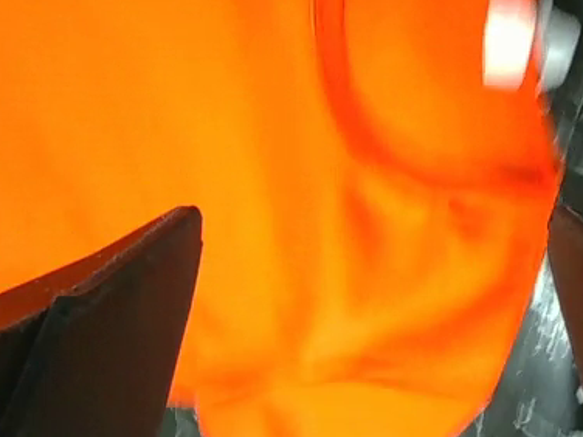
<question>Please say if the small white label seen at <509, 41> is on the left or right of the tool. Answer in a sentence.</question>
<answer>The lateral correction needed for the small white label seen at <509, 41> is to the right.</answer>
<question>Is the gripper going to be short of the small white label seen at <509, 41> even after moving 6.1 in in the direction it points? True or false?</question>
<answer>false</answer>
